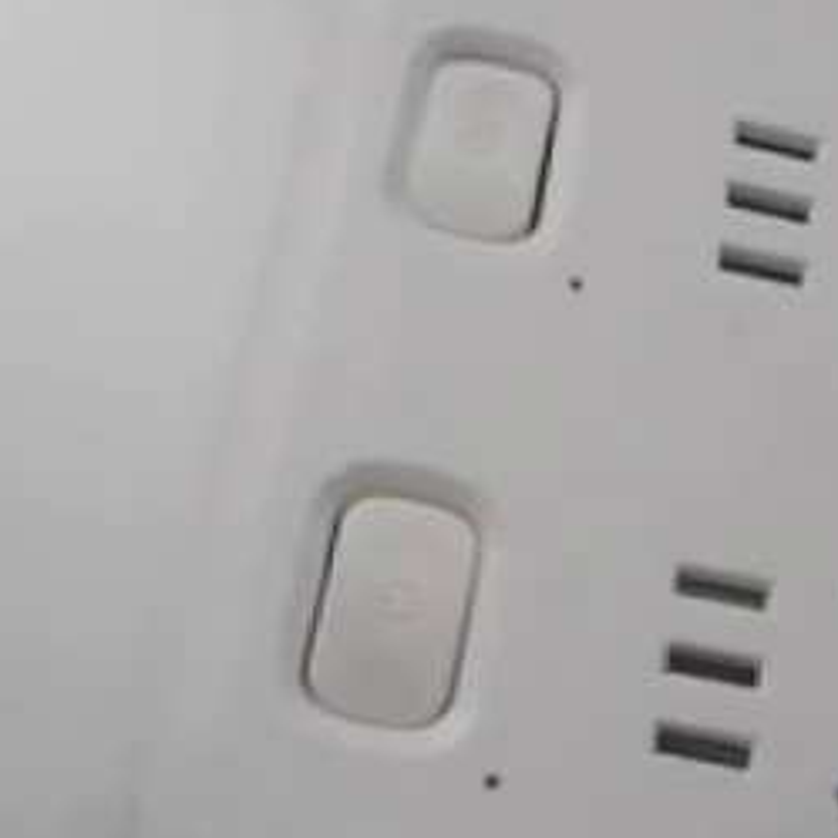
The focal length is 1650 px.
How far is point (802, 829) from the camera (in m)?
0.12
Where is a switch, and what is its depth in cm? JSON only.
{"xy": [392, 614], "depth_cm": 12.4}
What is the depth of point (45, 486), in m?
0.16
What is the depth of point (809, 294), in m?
0.14
